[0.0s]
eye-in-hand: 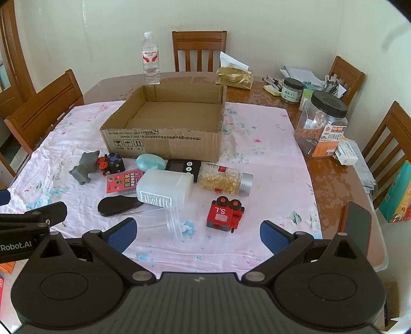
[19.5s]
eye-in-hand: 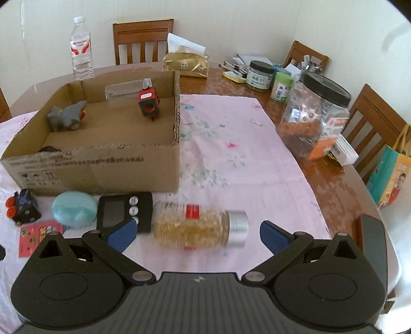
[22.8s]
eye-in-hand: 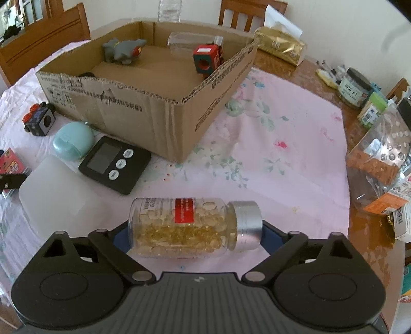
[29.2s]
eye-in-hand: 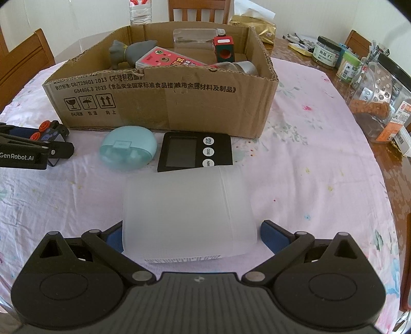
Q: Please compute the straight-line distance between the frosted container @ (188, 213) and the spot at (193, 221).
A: 0.6 centimeters
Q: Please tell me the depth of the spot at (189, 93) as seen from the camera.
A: 15.6 centimeters
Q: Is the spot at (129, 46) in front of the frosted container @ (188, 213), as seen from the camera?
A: No
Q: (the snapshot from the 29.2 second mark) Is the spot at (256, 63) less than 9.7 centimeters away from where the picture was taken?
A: No
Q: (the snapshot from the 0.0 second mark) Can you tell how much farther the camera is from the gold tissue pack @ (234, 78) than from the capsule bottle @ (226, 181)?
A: 30.5 centimeters
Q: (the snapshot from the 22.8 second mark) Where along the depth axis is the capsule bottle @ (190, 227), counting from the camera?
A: 11.2 centimeters
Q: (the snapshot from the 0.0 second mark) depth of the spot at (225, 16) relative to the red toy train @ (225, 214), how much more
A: 70.3 centimeters
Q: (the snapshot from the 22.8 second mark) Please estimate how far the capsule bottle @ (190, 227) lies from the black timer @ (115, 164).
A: 11.2 centimeters
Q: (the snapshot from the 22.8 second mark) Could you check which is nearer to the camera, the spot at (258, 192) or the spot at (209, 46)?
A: The spot at (258, 192)
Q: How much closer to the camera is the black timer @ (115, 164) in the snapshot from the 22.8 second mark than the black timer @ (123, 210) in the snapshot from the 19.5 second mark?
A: 2.9 centimeters
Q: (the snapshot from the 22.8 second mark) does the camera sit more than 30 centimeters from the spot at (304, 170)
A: No
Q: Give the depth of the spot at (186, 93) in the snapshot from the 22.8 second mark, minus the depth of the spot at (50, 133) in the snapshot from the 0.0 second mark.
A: -25.4 centimeters
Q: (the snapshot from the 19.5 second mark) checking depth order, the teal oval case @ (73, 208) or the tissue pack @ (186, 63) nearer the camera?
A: The teal oval case
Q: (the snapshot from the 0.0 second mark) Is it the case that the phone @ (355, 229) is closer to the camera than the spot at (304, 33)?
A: Yes
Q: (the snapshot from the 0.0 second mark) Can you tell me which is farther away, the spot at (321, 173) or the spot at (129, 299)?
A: The spot at (321, 173)
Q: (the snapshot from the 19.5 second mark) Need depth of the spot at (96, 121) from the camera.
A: 30.9 centimeters
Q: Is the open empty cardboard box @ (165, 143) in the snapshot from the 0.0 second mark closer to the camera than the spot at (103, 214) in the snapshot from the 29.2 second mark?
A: No
